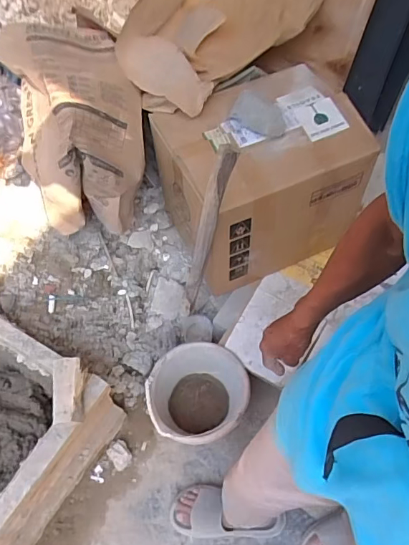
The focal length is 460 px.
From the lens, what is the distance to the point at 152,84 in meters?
1.122

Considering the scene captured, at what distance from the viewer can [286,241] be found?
1189 millimetres

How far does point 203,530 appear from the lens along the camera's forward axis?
1085mm

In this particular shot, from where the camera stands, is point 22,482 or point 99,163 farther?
point 99,163

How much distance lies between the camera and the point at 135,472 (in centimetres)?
117.7

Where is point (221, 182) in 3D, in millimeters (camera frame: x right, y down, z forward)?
(31, -160, 823)

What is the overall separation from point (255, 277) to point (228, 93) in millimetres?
479

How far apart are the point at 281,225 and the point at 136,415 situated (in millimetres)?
636

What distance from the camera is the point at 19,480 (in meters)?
0.887

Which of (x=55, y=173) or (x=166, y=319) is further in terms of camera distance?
(x=166, y=319)

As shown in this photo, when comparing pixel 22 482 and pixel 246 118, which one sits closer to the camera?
pixel 22 482

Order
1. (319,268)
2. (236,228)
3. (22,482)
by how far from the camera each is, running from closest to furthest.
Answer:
(22,482)
(236,228)
(319,268)

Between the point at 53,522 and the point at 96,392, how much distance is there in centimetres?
40.3

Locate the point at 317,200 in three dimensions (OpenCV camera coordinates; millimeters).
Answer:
(273, -173, 1099)

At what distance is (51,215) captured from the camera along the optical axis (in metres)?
1.195

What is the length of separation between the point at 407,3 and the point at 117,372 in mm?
1241

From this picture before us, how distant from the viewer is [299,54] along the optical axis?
1242 millimetres

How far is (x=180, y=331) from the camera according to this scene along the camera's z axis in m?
1.353

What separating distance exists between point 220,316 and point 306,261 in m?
0.298

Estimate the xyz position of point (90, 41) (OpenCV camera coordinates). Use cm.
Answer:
(-27.9, -56.8, 116.5)

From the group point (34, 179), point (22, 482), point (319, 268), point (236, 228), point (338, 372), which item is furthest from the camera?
point (319, 268)

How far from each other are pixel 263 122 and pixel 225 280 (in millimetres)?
412

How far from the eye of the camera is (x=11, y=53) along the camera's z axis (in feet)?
3.624
